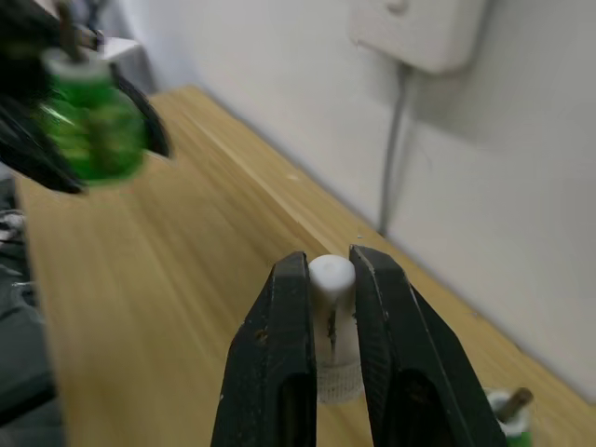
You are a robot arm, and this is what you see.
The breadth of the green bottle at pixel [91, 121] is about 3.4 cm.
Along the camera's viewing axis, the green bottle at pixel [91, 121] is 14.9 cm out.
